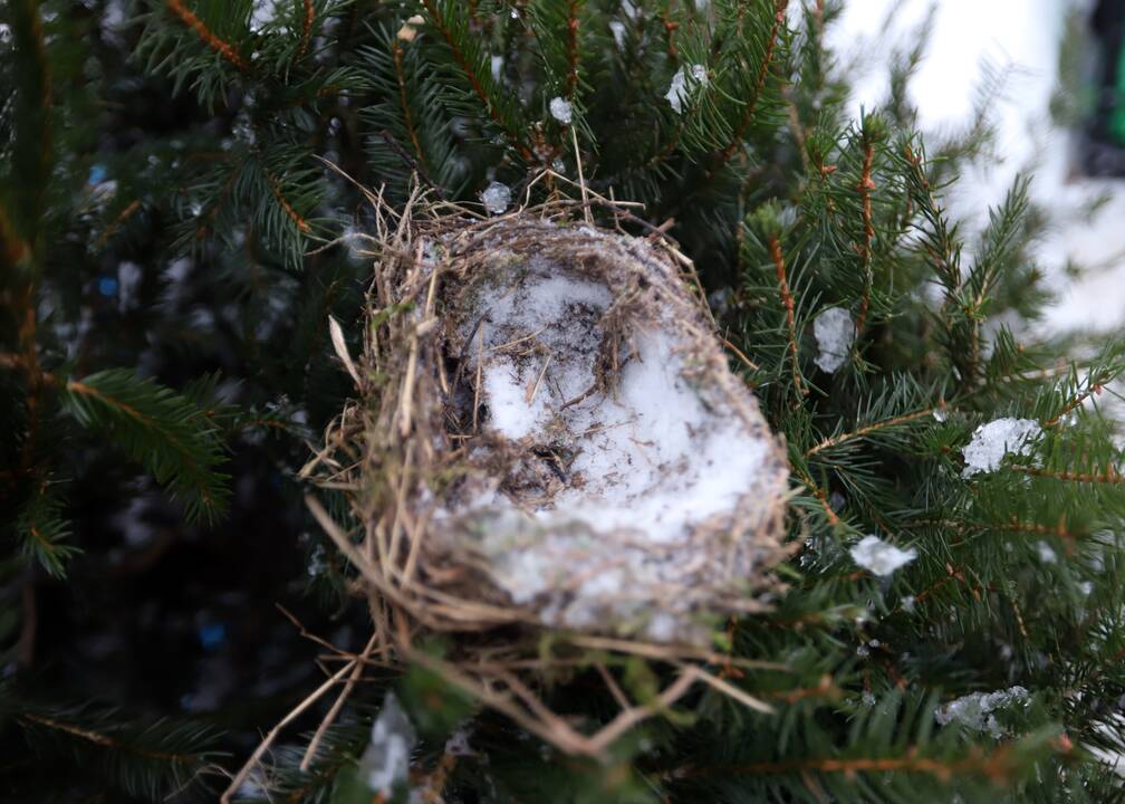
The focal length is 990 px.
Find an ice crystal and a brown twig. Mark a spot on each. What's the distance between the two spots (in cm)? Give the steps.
Ice crystal: at (980, 709), depth ≈ 26.1 cm
Brown twig: at (864, 764), depth ≈ 20.8 cm
Gap across the image ≈ 4.7 cm
Depth gap = 26.1 − 20.8 = 5.3 cm
Straight-line distance = √(gap across the image² + depth gap²) = √(4.7² + 5.3²) = 7.1 cm
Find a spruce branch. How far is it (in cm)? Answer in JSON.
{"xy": [123, 747], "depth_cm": 26.7}
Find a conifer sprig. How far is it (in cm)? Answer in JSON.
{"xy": [154, 434], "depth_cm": 23.7}
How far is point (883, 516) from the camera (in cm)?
27.2
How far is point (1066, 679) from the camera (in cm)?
26.6
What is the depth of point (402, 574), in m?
0.222
